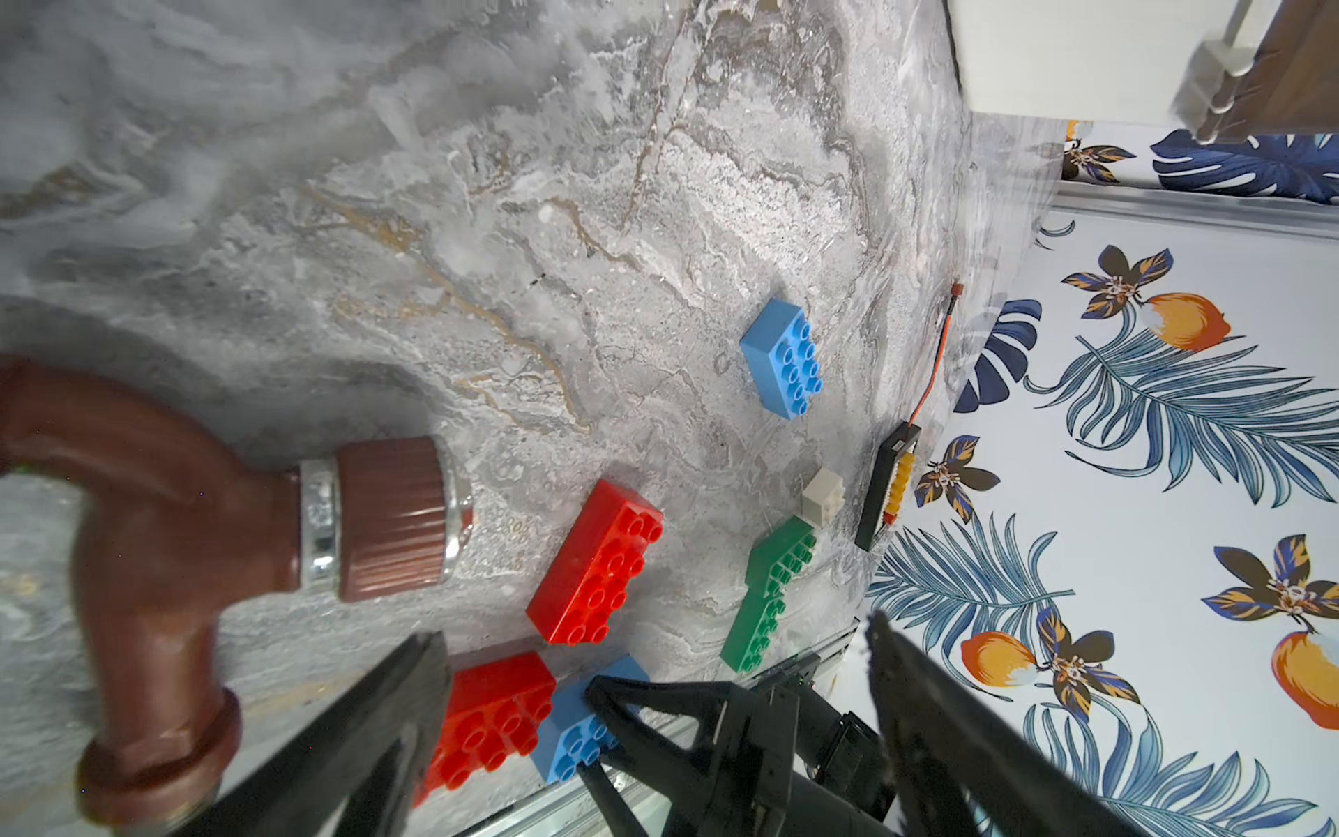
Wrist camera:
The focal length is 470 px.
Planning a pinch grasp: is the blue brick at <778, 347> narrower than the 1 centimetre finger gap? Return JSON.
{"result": false}
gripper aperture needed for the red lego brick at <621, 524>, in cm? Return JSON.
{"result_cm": 3.4}
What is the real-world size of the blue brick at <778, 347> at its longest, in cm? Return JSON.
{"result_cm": 6.6}
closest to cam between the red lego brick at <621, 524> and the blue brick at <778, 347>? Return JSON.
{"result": "red lego brick"}
